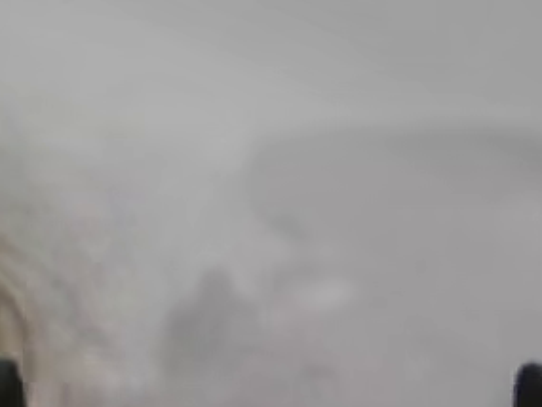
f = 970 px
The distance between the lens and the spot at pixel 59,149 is 0.25 m.
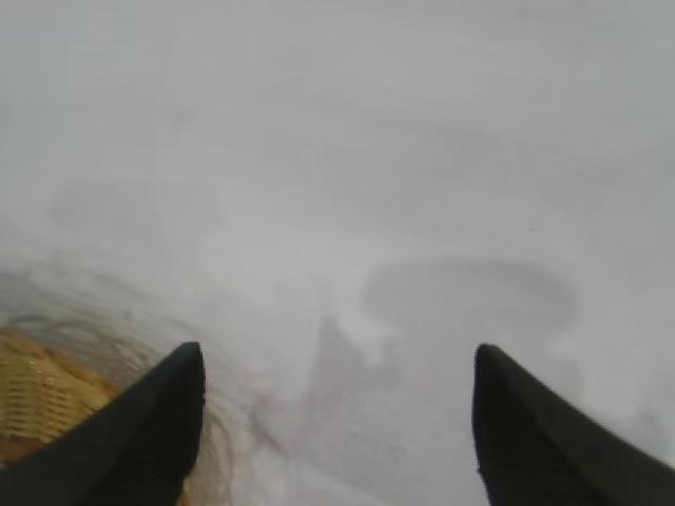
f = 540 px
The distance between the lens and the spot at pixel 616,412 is 0.21 m.
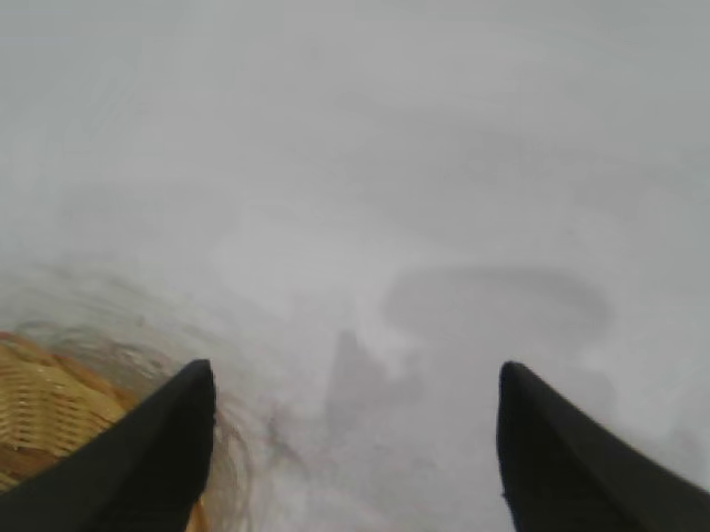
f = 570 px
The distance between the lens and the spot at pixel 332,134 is 0.26 m.
